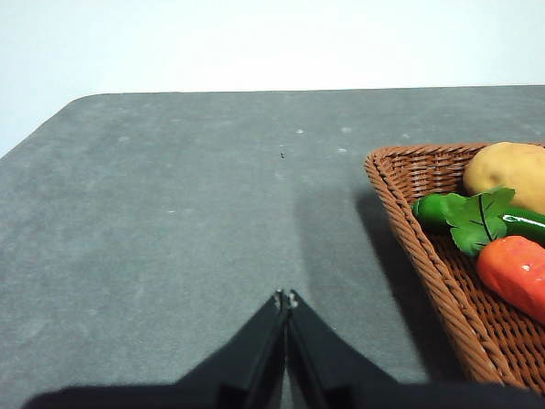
Operator: If this photo were rotated 180 degrees, which side would the orange-red carrot be on, right or left?
Options: right | left
Robot: left
Operator: Relative to the orange-red carrot, is the camera's pointing error a leftward one?
Options: yes | no
Robot: yes
